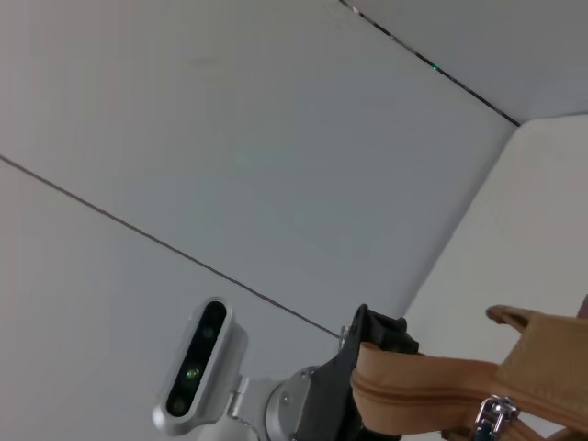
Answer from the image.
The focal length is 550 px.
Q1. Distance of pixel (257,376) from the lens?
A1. Approximately 32.1 inches.

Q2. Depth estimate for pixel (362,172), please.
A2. Approximately 32.2 inches.

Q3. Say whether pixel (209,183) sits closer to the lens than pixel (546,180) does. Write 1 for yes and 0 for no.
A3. 0

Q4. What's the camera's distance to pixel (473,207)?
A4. Approximately 30.7 inches.

